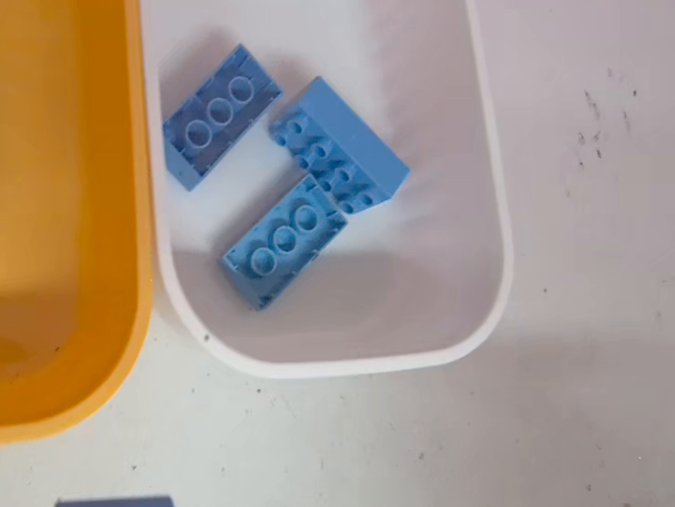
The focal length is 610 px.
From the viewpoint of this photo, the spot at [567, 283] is 42.0 centimeters away.
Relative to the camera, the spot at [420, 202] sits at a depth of 34.3 centimeters.
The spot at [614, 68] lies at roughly 47.5 centimeters from the camera.
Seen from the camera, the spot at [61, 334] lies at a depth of 25.1 centimeters.
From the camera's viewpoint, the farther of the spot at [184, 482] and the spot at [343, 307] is the spot at [343, 307].
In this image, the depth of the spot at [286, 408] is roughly 31.0 centimeters.
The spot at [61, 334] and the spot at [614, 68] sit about 39.0 centimeters from each other.
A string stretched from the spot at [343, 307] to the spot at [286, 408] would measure 5.7 centimeters.
